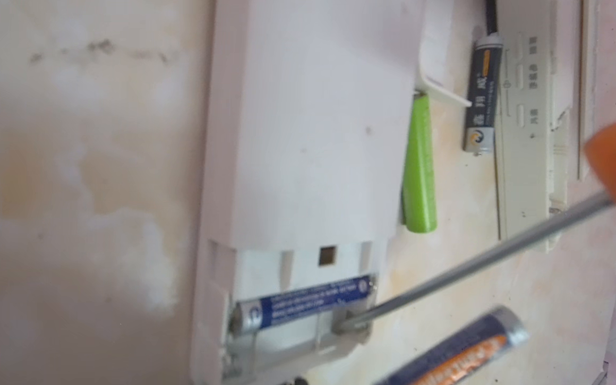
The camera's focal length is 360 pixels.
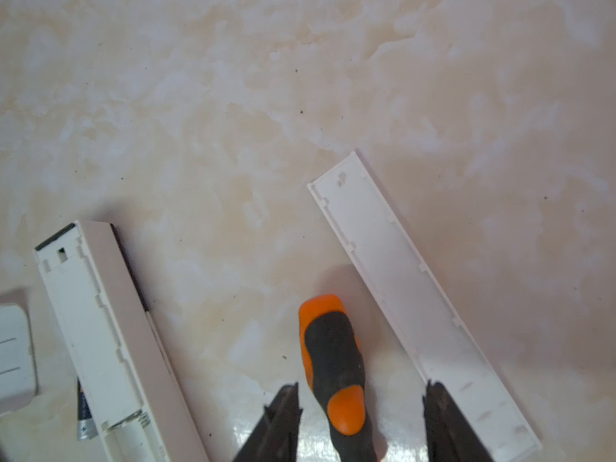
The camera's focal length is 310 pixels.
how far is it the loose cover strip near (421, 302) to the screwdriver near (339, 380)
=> 4.9 centimeters.
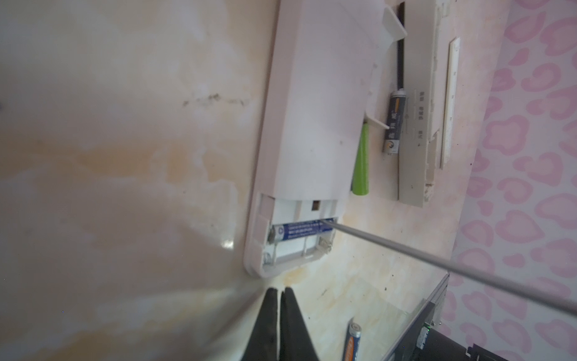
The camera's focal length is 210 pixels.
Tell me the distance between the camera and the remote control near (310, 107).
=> 8.0 centimeters.
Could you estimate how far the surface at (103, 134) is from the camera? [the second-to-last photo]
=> 20.4 centimeters.
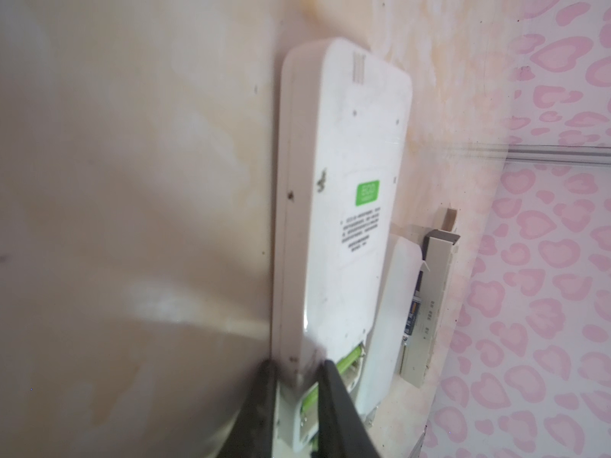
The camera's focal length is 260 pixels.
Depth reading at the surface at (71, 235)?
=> 4.4 centimeters.
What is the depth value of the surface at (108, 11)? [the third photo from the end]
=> 20.9 centimeters.
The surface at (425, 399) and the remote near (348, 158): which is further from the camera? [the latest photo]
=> The surface at (425, 399).
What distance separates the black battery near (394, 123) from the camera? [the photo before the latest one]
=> 15.8 centimeters.
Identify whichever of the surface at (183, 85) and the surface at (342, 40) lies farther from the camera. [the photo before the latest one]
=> The surface at (342, 40).
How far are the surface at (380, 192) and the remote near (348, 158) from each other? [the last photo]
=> 2.6 centimeters.
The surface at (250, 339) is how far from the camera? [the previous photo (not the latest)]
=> 6.4 centimeters.
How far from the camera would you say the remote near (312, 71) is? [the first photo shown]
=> 7.1 centimeters.
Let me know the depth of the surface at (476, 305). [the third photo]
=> 57.7 centimeters.
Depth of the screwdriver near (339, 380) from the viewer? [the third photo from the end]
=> 12.7 centimeters.
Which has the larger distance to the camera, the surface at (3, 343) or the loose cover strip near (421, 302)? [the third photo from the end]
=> The surface at (3, 343).
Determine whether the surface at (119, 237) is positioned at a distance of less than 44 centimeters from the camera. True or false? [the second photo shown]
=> True.
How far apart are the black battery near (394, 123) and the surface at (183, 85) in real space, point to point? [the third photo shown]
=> 14.7 centimeters.
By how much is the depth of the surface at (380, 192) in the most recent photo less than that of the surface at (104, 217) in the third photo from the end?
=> 10.3 centimeters.
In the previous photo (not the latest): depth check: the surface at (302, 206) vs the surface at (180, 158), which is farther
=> The surface at (302, 206).
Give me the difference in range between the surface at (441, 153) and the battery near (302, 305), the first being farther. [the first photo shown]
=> 6.2 centimeters.
